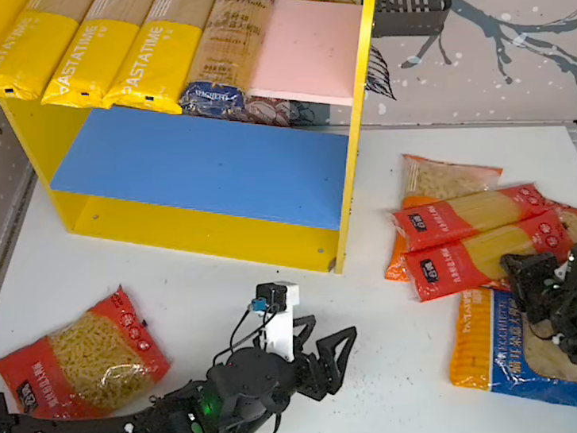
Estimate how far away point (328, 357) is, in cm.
69.0
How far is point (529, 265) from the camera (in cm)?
85.8
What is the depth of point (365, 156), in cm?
118.1
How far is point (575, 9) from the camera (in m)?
1.070
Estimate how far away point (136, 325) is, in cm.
91.4
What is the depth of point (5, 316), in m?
0.979
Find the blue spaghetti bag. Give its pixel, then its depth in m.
(237, 33), 0.750 m
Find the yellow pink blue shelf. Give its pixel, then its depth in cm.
(272, 179), 96.1 cm
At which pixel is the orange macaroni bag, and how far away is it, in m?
(424, 179), 1.088 m
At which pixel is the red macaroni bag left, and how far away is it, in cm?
(91, 366), 86.3 cm
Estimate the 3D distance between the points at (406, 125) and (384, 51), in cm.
19.1
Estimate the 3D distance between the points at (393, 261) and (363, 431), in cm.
28.5
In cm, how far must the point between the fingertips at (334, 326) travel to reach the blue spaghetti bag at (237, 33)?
41.0
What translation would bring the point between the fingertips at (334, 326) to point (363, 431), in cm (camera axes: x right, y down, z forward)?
4.7, 17.1, 6.4
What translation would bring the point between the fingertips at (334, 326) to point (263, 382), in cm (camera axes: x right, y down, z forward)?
-9.0, 1.2, -18.1
